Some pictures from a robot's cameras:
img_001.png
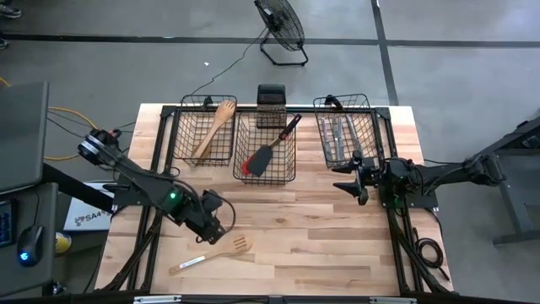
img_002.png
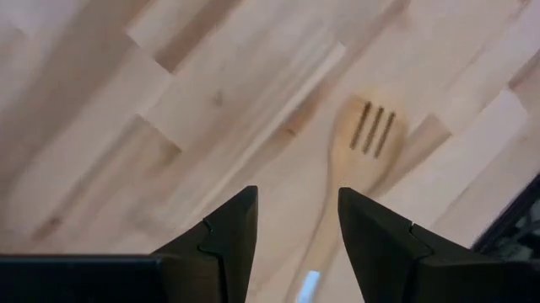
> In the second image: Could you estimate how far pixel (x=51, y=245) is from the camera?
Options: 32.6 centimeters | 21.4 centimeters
21.4 centimeters
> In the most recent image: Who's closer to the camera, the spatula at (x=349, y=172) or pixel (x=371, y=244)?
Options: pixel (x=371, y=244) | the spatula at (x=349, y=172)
pixel (x=371, y=244)
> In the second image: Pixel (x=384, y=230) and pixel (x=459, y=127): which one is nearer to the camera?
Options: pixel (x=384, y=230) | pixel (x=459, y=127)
pixel (x=384, y=230)
